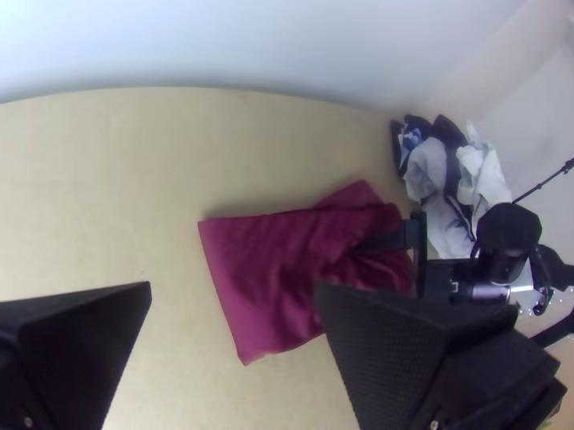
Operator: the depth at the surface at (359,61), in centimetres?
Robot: 60.5 centimetres
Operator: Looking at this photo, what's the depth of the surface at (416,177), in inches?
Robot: 20.5 inches
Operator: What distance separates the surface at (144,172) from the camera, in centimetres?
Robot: 26.8 centimetres
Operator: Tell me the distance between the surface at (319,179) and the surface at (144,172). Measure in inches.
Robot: 9.9 inches
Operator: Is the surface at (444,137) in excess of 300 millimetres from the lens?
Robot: yes
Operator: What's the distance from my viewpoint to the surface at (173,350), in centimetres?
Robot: 21.0 centimetres
